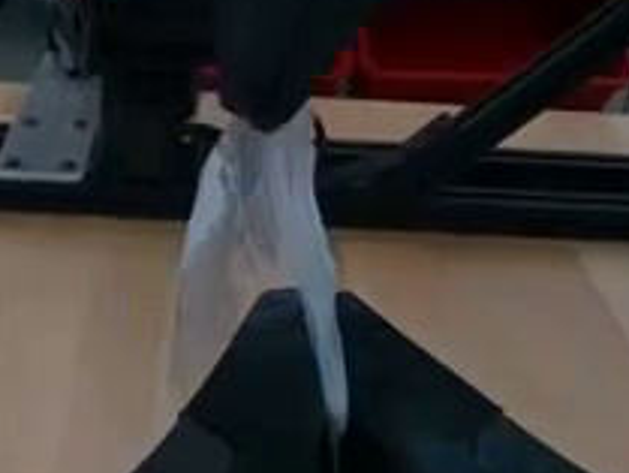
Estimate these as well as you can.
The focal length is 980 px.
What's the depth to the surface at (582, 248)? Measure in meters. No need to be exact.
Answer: I'd say 0.56m.
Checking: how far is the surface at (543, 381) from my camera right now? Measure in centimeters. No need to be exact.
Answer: Around 45cm.
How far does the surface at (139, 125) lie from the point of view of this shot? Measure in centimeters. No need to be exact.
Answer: Somewhere near 52cm.
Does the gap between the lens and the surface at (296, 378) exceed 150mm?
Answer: No.
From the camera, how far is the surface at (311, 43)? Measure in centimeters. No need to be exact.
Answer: Around 15cm.
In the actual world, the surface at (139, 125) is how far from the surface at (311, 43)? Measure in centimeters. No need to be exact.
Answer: About 38cm apart.
